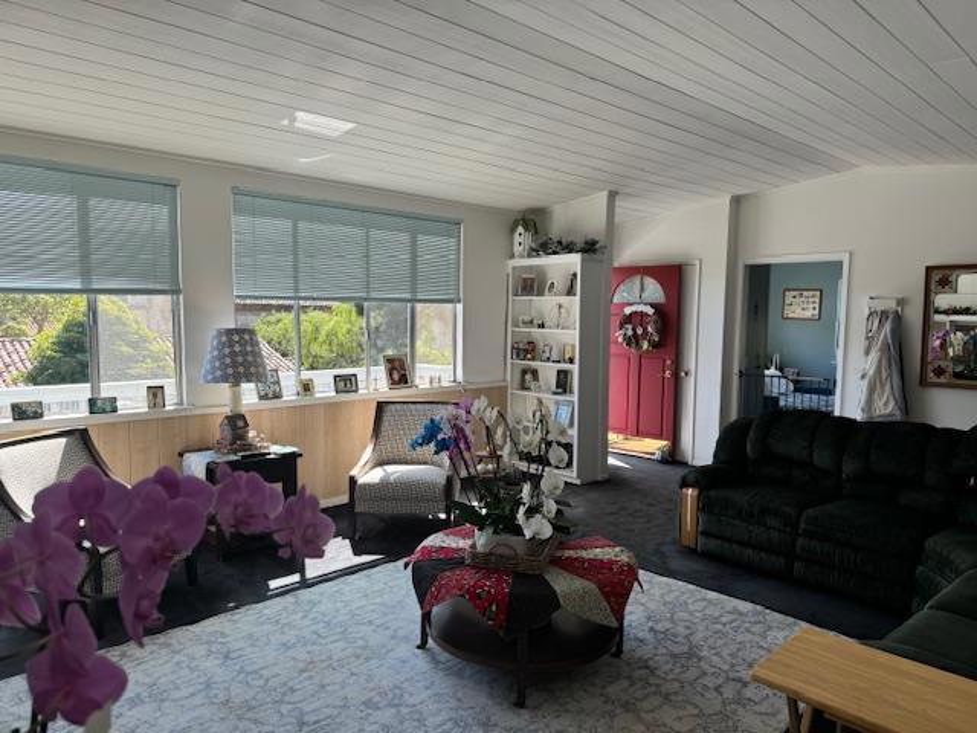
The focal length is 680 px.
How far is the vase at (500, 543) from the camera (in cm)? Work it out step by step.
Edge pixels: (473, 540), (527, 544)
Physical size ≈ 22.5 cm
Size in pixels = √((527 - 473)² + (544 - 540)²) = 54 px
Distance = focal length × physical size / size in pixels = 680 × 22.5 / 54 = 283.3 cm
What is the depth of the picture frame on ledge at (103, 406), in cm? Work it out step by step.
Edge pixels: (87, 406), (118, 404)
Physical size ≈ 18.1 cm
Size in pixels = √((118 - 87)² + (406 - 404)²) = 31 px
Distance = focal length × physical size / size in pixels = 680 × 18.1 / 31 = 397.0 cm
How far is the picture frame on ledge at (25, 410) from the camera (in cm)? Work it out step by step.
Edge pixels: (10, 411), (44, 409)
Physical size ≈ 18.8 cm
Size in pixels = √((44 - 10)² + (411 - 409)²) = 34 px
Distance = focal length × physical size / size in pixels = 680 × 18.8 / 34 = 376.0 cm
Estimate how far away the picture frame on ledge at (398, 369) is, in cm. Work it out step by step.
Edge pixels: (394, 353), (400, 388)
Physical size ≈ 28.4 cm
Size in pixels = √((400 - 394)² + (388 - 353)²) = 36 px
Distance = focal length × physical size / size in pixels = 680 × 28.4 / 36 = 536.4 cm
